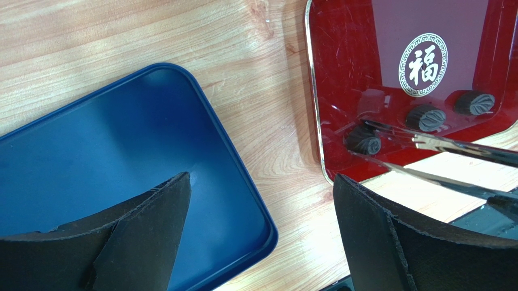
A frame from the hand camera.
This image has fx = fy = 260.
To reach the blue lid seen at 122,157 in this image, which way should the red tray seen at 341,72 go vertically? down
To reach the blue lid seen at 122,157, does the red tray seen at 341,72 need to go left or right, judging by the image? left
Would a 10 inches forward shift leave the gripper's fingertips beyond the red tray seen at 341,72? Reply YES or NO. YES
